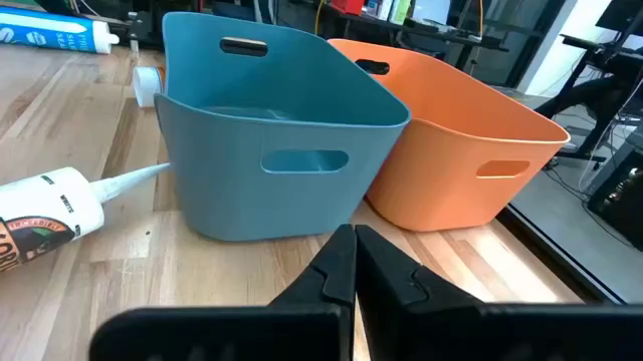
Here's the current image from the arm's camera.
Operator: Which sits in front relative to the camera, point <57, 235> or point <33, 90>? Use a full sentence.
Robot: Comparing how far point <57, 235> and point <33, 90> are from the camera, the nearer is point <57, 235>.
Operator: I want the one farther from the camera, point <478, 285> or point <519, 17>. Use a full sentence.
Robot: Of the pair point <478, 285> and point <519, 17>, the one farther out is point <519, 17>.
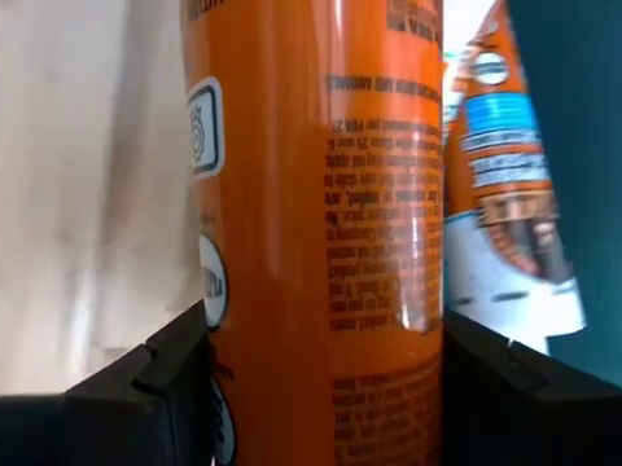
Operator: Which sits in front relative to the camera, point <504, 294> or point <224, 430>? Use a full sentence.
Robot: Comparing how far point <504, 294> and point <224, 430> are from the camera, the nearer is point <224, 430>.
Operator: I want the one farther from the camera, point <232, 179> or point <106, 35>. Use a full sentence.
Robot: Of the pair point <232, 179> and point <106, 35>, the one farther out is point <106, 35>.
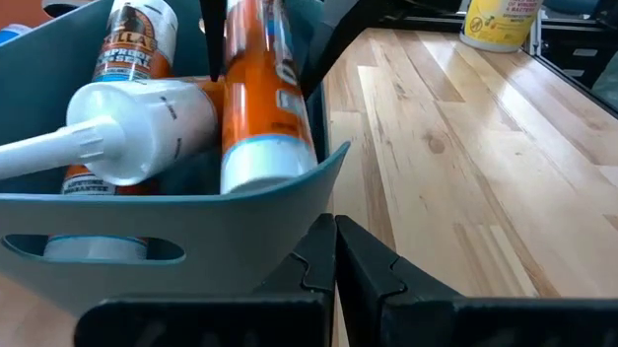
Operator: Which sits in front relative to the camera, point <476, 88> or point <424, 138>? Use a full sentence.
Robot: Comparing how far point <476, 88> and point <424, 138> are from the camera, the nearer is point <424, 138>.
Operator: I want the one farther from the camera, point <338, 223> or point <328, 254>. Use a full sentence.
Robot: Of the pair point <338, 223> and point <328, 254>, the one farther out is point <338, 223>.
